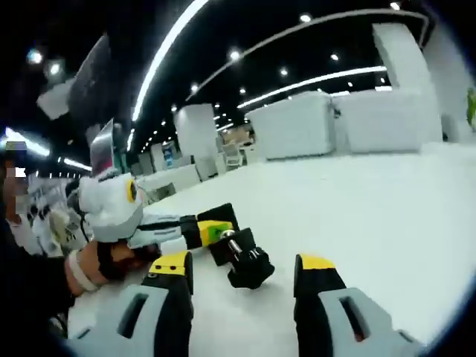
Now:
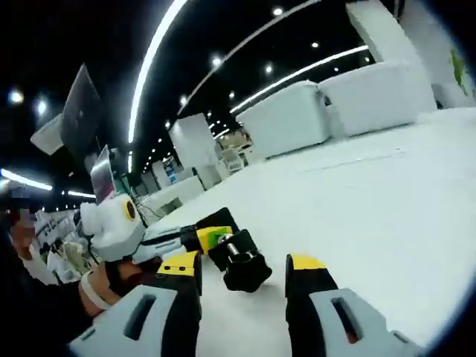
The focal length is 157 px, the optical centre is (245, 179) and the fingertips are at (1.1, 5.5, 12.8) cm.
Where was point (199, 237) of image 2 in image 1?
[200, 230]
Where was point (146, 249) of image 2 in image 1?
[143, 234]
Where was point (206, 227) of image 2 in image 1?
[206, 220]
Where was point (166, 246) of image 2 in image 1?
[165, 234]
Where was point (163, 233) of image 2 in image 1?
[162, 219]
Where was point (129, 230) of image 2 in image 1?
[128, 213]
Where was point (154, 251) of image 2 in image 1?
[152, 238]
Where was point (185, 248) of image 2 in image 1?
[185, 239]
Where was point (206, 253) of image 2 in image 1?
[205, 246]
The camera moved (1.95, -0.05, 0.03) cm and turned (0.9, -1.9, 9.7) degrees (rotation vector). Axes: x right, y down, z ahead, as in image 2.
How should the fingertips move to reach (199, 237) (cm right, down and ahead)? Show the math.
Match in image 1: (200, 230)
Lens distortion: too large to triangulate
Depth ≈ 16.7 cm
Right of the camera ≈ -5.3 cm
Down from the camera ≈ 6.7 cm
Offset = (right, down, depth) - fingertips = (-5.3, 6.7, 16.7) - (1.1, 5.5, 12.8) = (-6.4, 1.2, 3.9) cm
Between the fingers? no
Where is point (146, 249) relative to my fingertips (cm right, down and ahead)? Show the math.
Match in image 1: (143, 234)
Lens distortion: too large to triangulate
Depth ≈ 14.3 cm
Right of the camera ≈ -11.7 cm
Down from the camera ≈ 8.2 cm
Offset = (right, down, depth) - fingertips = (-11.7, 8.2, 14.3) - (1.1, 5.5, 12.8) = (-12.8, 2.7, 1.5) cm
Between the fingers? no
